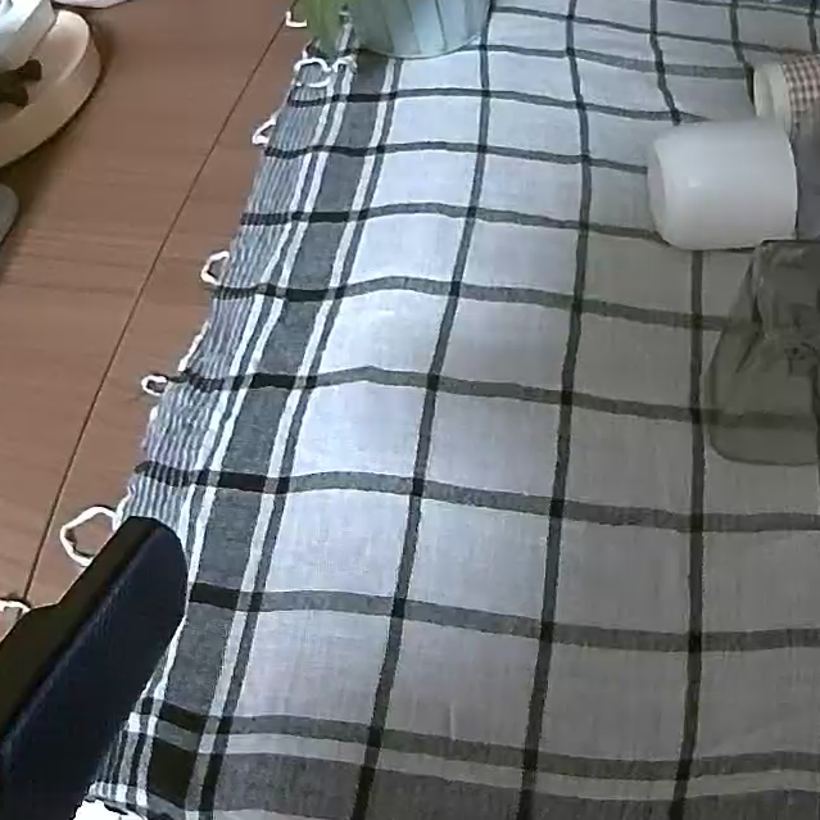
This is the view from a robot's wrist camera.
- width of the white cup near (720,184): 7.3 cm
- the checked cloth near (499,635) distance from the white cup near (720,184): 22.9 cm
